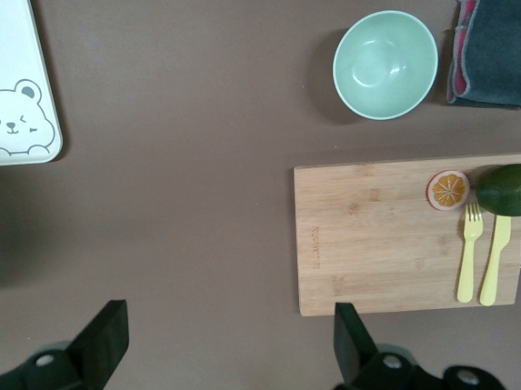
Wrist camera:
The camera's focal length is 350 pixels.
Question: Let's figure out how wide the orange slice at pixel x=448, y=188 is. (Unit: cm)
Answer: 5.8cm

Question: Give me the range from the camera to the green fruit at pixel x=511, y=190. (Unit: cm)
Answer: 42.7cm

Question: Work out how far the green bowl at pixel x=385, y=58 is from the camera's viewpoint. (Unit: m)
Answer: 0.439m

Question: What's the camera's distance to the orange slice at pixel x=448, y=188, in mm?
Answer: 480mm

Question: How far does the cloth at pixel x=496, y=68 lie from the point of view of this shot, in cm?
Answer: 43.1cm

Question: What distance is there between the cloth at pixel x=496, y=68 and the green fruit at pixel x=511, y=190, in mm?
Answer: 152mm

